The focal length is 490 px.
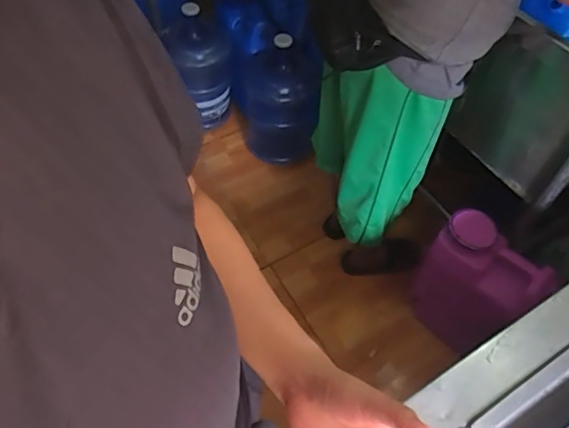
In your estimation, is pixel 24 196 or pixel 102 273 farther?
pixel 102 273

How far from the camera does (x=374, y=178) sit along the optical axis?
3.746ft

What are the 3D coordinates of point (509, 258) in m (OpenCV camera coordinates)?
(0.551, 0.109, 1.190)

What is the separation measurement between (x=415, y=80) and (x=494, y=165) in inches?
17.80

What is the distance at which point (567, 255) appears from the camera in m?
1.362

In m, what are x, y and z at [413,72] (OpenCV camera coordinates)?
(0.248, -0.273, 0.940)

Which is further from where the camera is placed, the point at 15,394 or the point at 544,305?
the point at 544,305

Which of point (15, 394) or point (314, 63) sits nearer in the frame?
point (15, 394)

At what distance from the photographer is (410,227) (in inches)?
66.56

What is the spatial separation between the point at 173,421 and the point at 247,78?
1.558m

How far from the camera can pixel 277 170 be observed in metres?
1.815

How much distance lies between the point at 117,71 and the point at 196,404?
16.5 cm

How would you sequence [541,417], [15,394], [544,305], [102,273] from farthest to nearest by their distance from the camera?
[544,305] > [541,417] > [102,273] > [15,394]

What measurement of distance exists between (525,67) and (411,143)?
27.6 centimetres

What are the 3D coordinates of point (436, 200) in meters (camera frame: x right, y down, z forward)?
(0.488, -0.044, 1.563)

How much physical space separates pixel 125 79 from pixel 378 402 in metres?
0.275

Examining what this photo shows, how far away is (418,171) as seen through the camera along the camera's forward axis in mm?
1197

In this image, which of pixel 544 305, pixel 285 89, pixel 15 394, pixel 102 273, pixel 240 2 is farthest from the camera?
pixel 240 2

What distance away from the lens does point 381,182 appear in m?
1.139

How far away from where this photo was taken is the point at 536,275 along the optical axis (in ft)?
3.864

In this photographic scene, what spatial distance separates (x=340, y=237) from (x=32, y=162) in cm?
150.6

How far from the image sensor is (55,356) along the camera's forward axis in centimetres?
19.6

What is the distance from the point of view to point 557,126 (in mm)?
1065
